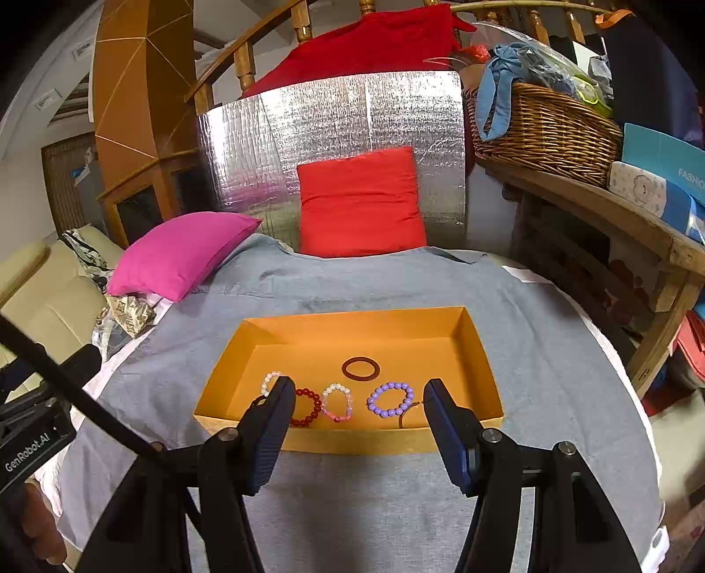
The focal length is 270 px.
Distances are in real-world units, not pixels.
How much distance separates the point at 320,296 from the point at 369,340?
19.4 centimetres

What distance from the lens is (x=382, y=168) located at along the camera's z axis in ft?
2.652

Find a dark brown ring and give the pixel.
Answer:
(360, 368)

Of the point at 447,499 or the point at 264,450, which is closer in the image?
the point at 264,450

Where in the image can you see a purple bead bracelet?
(390, 399)

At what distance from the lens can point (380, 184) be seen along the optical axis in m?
0.805

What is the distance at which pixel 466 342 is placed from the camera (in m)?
0.376

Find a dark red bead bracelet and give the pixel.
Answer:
(308, 406)

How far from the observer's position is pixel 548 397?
296 mm

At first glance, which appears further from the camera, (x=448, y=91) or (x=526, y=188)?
(x=448, y=91)

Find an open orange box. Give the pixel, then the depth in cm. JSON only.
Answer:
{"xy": [480, 366], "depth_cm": 31.7}

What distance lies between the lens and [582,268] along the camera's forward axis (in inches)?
25.70

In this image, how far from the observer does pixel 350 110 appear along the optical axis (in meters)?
0.743

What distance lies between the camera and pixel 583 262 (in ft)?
2.001

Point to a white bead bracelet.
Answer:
(267, 380)

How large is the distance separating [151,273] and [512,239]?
125.0cm

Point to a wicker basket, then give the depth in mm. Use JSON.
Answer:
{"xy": [547, 128], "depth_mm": 385}

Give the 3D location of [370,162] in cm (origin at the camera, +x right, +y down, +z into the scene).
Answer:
(4.3, -50.1, 81.7)

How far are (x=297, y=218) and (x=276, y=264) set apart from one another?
42.1cm

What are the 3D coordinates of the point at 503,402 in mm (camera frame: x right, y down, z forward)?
(196, 122, 311)

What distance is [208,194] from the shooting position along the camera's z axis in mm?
926

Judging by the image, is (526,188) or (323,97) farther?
(323,97)

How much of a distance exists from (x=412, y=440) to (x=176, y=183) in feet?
3.567
